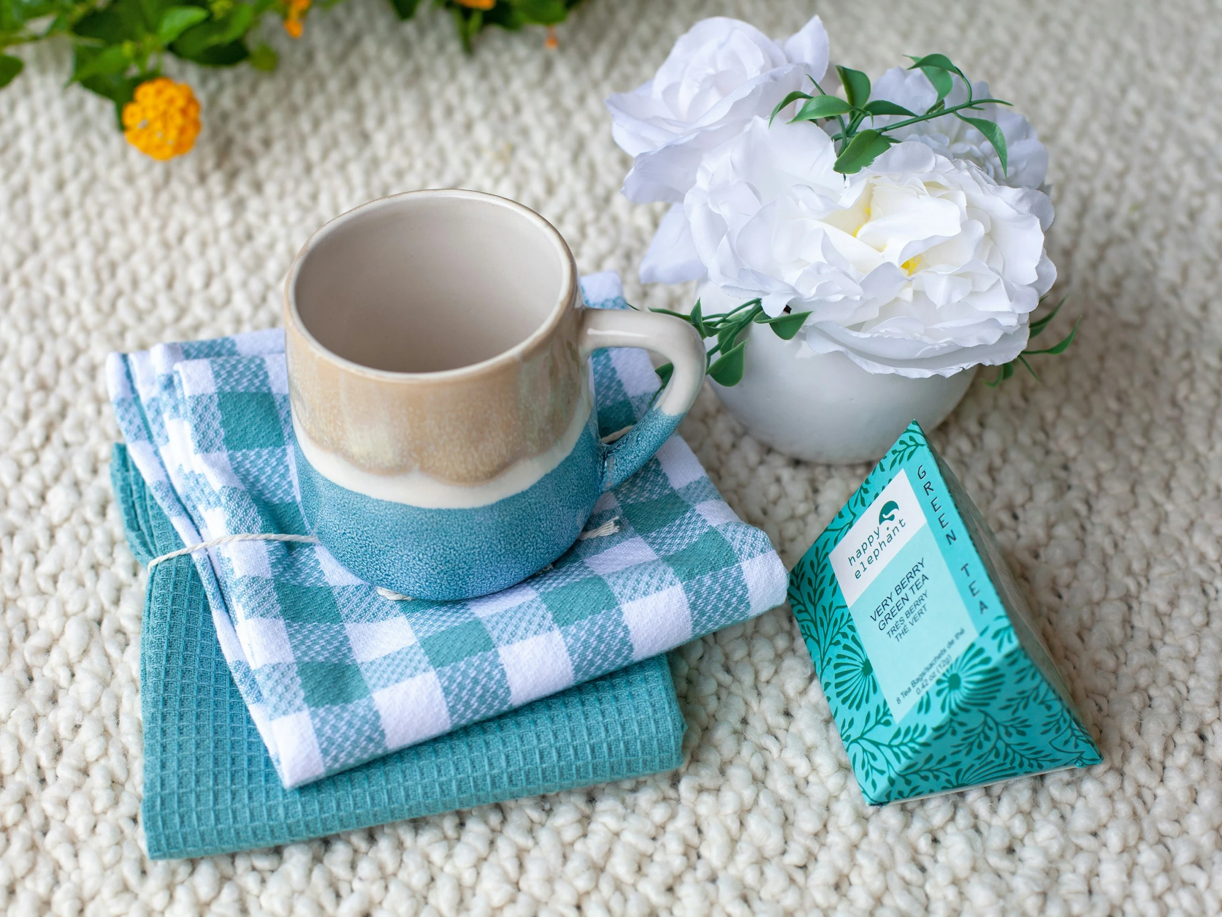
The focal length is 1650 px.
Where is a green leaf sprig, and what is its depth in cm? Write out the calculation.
Location: (879, 137)
Opposite edges: (768, 120), (1008, 103)
Span in the image = sqrt((1008 - 768)^2 + (120 - 103)^2) = 241 px
Real span: about 7.6 cm
Depth = focal length * real span / span in the image = 1650 * 7.6 / 241 = 52.0 cm
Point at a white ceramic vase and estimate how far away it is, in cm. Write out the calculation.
Location: (831, 400)
Opposite edges: (714, 388), (948, 412)
Span in the image = sqrt((948 - 714)^2 + (412 - 388)^2) = 235 px
Real span: about 8.1 cm
Depth = focal length * real span / span in the image = 1650 * 8.1 / 235 = 56.9 cm
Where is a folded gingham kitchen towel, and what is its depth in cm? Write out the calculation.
Location: (419, 651)
Opposite edges: (170, 518), (781, 602)
Span in the image = sqrt((781 - 170)^2 + (602 - 518)^2) = 617 px
Real span: about 19.1 cm
Depth = focal length * real span / span in the image = 1650 * 19.1 / 617 = 51.1 cm
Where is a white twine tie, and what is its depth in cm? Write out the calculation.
Location: (235, 539)
Opposite edges: (149, 561), (317, 538)
Span in the image = sqrt((317 - 149)^2 + (561 - 538)^2) = 170 px
Real span: about 5.4 cm
Depth = focal length * real span / span in the image = 1650 * 5.4 / 170 = 52.4 cm
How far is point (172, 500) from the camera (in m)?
0.554
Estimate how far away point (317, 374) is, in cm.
45.9
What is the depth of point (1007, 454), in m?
0.605
